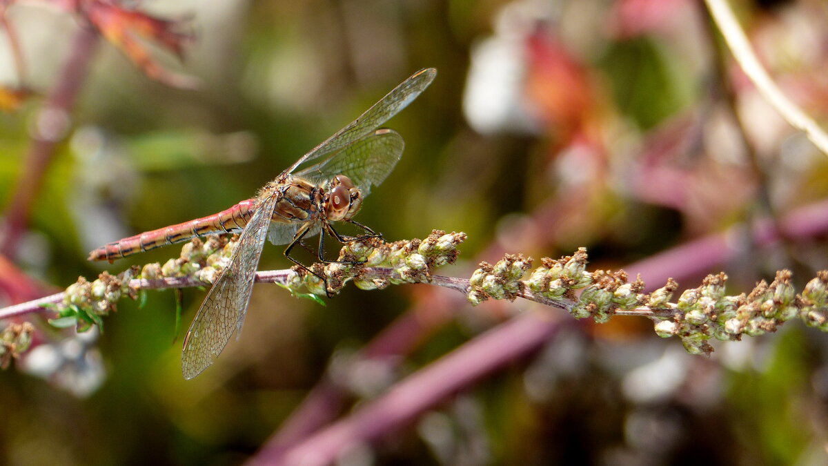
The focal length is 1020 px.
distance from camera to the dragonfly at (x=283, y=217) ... 13.7 cm
